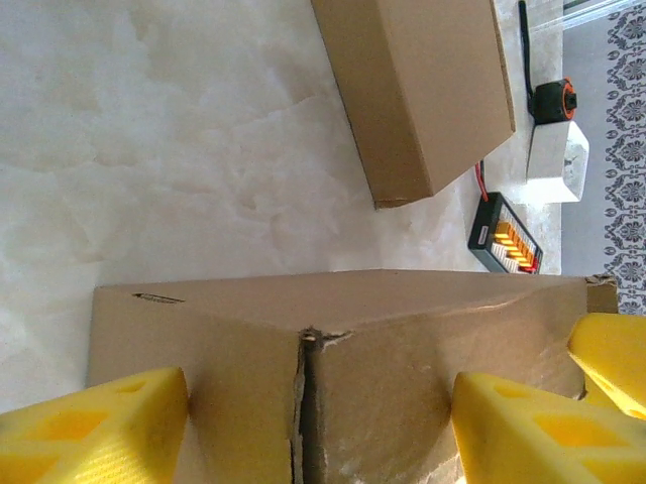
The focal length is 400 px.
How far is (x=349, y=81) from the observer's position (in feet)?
0.875

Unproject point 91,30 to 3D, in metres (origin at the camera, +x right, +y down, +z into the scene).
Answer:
(-0.101, -0.096, 0.176)

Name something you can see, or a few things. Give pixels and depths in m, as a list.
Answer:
- closed carton (424,91): 0.259 m

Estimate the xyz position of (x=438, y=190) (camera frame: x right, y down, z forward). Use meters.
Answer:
(0.084, -0.038, 0.272)

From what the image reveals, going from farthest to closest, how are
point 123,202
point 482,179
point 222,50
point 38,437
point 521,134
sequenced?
1. point 521,134
2. point 482,179
3. point 222,50
4. point 123,202
5. point 38,437

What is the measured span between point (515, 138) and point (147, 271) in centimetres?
44.6

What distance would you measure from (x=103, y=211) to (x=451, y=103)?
23.4 centimetres

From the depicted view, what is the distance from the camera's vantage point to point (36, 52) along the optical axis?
0.163m

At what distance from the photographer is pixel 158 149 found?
0.197 metres

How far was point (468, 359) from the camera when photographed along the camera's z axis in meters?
0.103

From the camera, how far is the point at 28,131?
16.2 cm

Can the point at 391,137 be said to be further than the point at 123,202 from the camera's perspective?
Yes

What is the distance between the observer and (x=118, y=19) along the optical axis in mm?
183

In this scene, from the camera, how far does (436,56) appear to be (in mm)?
266

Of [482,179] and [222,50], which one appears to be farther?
[482,179]

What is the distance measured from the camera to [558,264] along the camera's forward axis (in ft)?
1.904

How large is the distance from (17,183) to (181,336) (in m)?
0.110

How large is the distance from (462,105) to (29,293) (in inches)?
11.32
